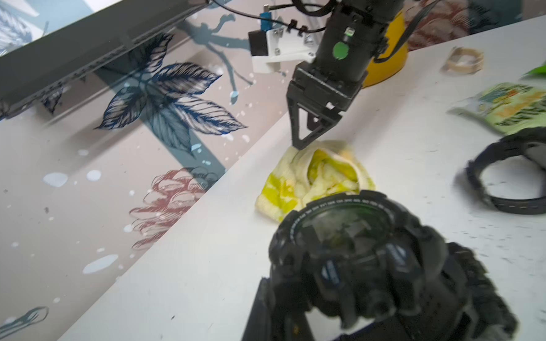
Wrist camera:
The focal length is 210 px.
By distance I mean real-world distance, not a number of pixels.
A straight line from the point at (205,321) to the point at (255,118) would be 55 cm long.
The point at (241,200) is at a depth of 47 cm.
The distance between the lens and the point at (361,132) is 41 cm.
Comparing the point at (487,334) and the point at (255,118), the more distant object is the point at (255,118).
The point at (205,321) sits 29 cm from the camera.
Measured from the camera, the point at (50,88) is 32 cm away.
